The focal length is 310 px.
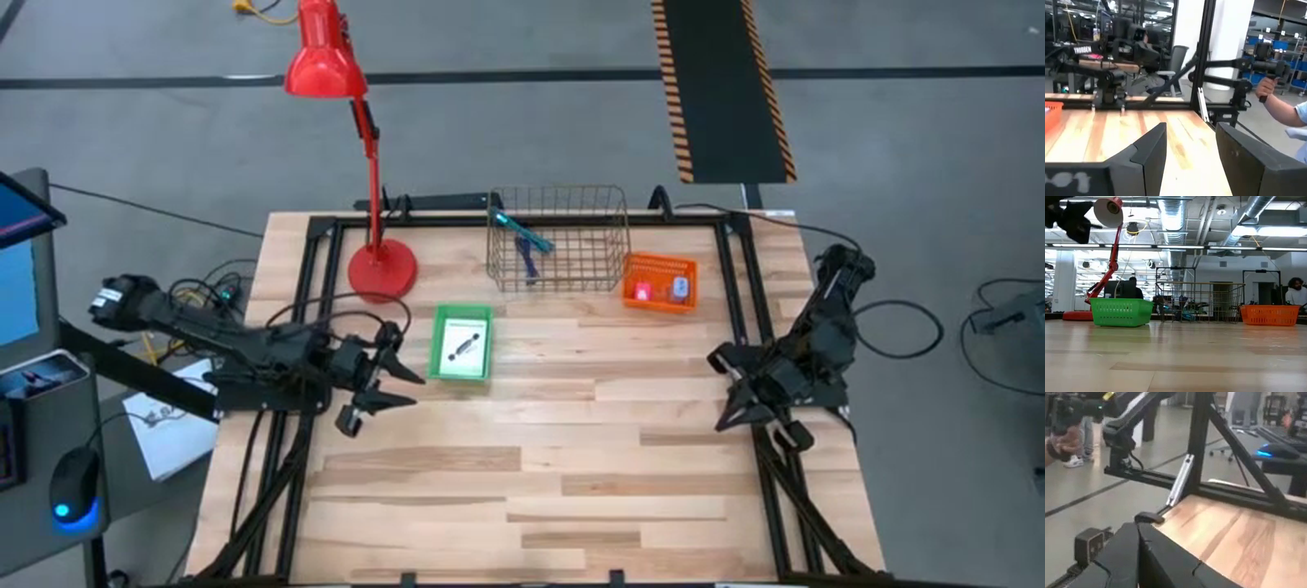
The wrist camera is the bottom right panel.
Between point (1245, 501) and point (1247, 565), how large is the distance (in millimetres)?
271

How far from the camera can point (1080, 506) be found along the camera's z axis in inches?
104.67

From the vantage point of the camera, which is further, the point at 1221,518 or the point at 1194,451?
the point at 1194,451

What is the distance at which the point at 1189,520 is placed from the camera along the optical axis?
0.71 metres

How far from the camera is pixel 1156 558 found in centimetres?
8.0

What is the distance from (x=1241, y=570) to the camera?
548 millimetres

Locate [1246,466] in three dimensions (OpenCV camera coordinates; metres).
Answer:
(0.166, -0.057, 0.820)

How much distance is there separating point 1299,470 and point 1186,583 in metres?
1.08

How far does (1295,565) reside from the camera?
587 mm

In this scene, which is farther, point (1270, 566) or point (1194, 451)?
point (1194, 451)

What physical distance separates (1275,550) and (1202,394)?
0.39m

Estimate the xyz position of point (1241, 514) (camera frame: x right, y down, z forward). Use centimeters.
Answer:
(14.6, 5.5, 77.7)

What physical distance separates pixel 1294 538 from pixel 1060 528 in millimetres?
1907

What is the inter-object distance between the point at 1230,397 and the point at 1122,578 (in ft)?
15.06

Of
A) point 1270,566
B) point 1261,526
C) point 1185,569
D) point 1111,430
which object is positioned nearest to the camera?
point 1185,569

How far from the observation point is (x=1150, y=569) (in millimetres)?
83

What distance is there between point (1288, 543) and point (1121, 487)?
2.67 metres

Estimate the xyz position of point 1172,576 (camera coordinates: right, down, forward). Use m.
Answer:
(-0.001, 0.019, 0.070)

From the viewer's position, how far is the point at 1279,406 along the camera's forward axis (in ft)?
14.28

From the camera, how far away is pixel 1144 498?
3.00 metres

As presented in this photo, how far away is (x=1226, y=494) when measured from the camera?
0.84 metres

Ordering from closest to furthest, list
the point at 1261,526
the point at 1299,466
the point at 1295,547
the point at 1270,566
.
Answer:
the point at 1270,566 → the point at 1295,547 → the point at 1261,526 → the point at 1299,466
